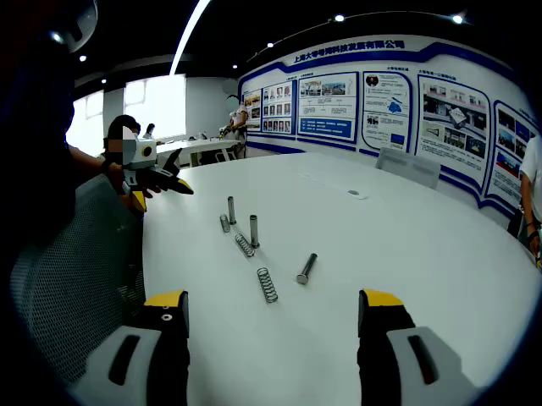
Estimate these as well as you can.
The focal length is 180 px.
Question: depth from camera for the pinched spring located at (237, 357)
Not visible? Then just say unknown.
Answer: unknown

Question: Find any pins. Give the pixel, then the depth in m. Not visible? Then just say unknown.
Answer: (305, 269), 0.238 m

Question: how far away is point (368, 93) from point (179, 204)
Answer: Approx. 2.354 m

